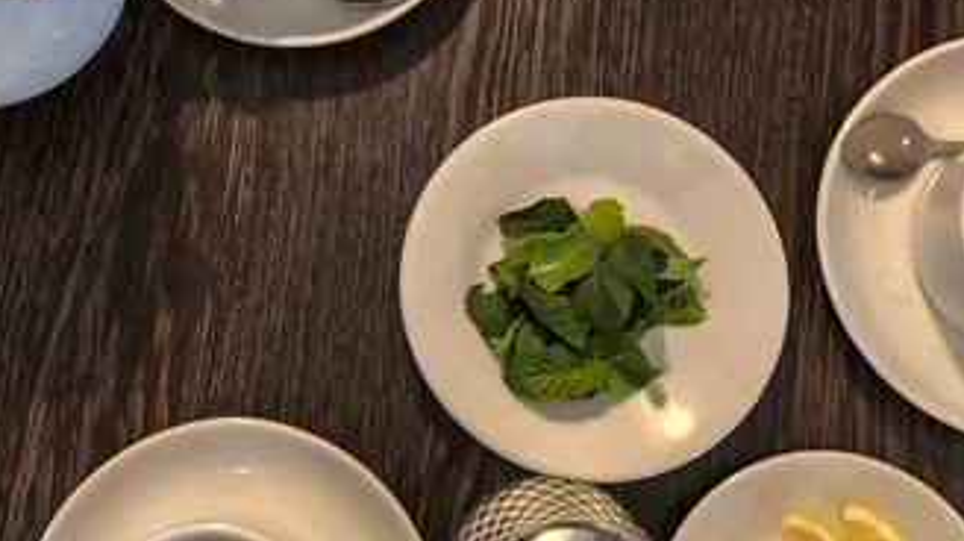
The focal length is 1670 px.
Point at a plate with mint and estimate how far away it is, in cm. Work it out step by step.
Location: (595, 289)
Edge pixels: (430, 180), (756, 398)
Size in the image = √((756 - 430)² + (398 - 180)²) = 392 px
True size ≈ 15.2 cm
Distance = focal length · true size / size in the image = 1670 · 15.2 / 392 = 64.8 cm
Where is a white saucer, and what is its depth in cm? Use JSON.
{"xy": [318, 539], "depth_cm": 64.7}
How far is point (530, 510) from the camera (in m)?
0.607
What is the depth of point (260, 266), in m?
0.669
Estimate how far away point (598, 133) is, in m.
0.668
